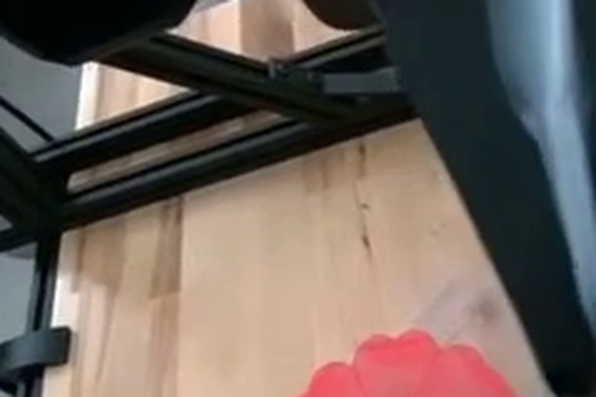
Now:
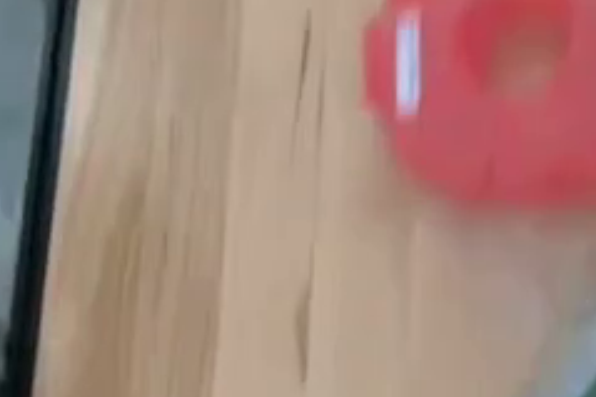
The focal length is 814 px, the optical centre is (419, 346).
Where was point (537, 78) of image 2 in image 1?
out of view
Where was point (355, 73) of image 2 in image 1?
out of view
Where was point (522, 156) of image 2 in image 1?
out of view
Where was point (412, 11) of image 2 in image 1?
out of view
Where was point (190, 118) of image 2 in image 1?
out of view
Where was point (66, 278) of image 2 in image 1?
out of view
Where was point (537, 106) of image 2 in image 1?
out of view
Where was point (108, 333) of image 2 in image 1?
out of view
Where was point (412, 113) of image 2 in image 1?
out of view
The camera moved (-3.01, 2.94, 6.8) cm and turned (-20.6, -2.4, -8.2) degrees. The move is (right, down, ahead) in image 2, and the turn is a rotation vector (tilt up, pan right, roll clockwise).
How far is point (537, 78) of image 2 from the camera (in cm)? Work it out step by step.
Same point in image 1: out of view, so can't triangulate
Depth ≈ 31.8 cm
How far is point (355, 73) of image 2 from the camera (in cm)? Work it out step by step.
Same point in image 1: out of view, so can't triangulate
Depth ≈ 36.4 cm
